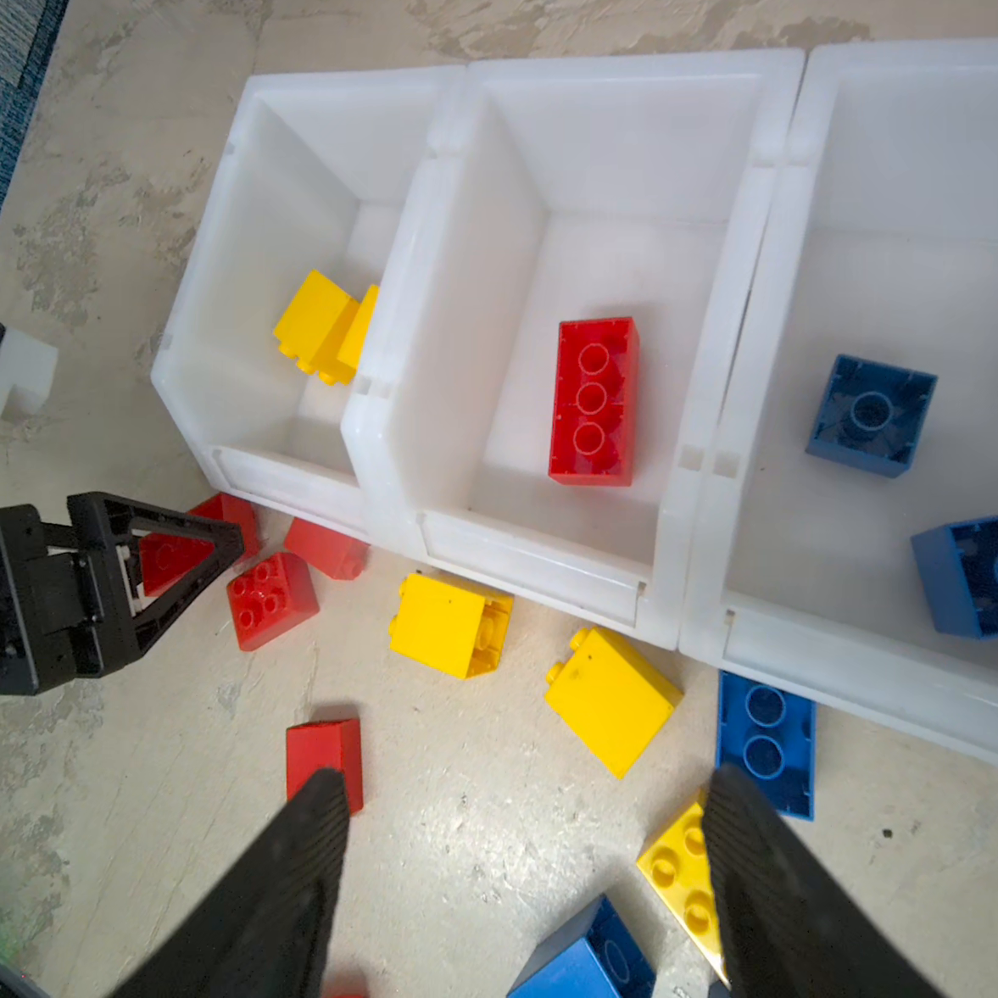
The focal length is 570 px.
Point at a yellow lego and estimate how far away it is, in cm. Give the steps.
Position in the image: (612, 695)
Endpoints: (574, 731), (643, 660)
Span in the image = √((643 − 574)² + (731 − 660)²) = 99 px
True span ≈ 3.5 cm
Distance = focal length × true span / span in the image = 570 × 3.5 / 99 = 20.2 cm
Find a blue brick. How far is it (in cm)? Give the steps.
Position in the image: (765, 720)
Endpoints: (717, 743), (815, 748)
Span in the image = √((815 − 717)² + (748 − 743)²) = 98 px
True span ≈ 3.3 cm
Distance = focal length × true span / span in the image = 570 × 3.3 / 98 = 19.2 cm
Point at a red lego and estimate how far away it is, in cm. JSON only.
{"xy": [595, 388], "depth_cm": 23.8}
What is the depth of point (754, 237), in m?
0.172
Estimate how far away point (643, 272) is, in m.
0.263
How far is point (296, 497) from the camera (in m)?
0.273
